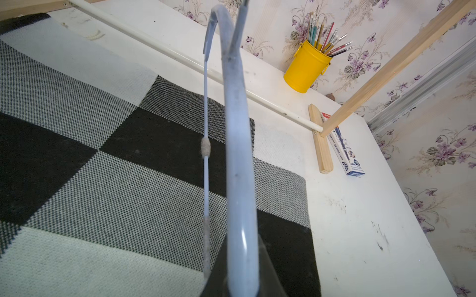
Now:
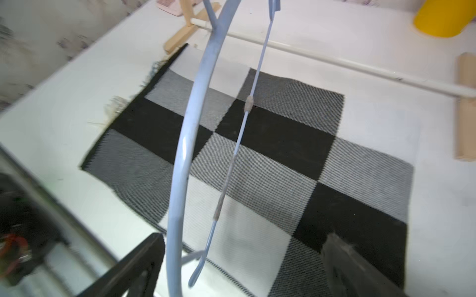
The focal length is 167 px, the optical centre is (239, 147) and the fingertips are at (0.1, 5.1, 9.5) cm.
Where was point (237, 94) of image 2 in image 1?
[140, 102]
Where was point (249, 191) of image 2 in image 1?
[163, 234]
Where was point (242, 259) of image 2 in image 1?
out of view
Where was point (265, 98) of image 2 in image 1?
[180, 113]
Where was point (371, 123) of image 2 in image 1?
[275, 145]
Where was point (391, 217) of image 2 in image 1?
[301, 225]
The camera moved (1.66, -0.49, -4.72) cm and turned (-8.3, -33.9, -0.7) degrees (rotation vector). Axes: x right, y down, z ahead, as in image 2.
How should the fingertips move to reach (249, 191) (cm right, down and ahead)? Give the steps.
Same point in image 1: (163, 234)
Lens distortion: small
With the camera's turn undone = (163, 234) rotated by (8.3, 33.9, 0.7) degrees = (267, 199)
Shift in x = 267 − 249 = 18 px
Pixels from centre = 267 − 239 = 28 px
Depth = (focal length × move right − pixels from centre × move ahead) / shift = (167 × 1.66 − 28 × (-4.72)) / 18 = (277.22 − (-132.16)) / 18 = 409.38 / 18 = 22.7 cm
Right of the camera ≈ 1.4 cm
Down from the camera ≈ 5.6 cm
Offset = (right, down, depth) − fingertips = (1.4, 5.6, 22.7) − (0.1, 5.1, 9.5) = (1.3, 0.5, 13.2) cm
If I closed now, would that point be between the fingertips? no
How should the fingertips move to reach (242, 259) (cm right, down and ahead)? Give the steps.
Same point in image 1: out of view, so can't triangulate
Estimated depth ≈ 20.5 cm
Right of the camera ≈ 0.4 cm
Down from the camera ≈ 12.8 cm
Offset = (right, down, depth) − fingertips = (0.4, 12.8, 20.5) − (0.1, 5.1, 9.5) = (0.3, 7.7, 11.0) cm
If I closed now, would that point be between the fingertips? no
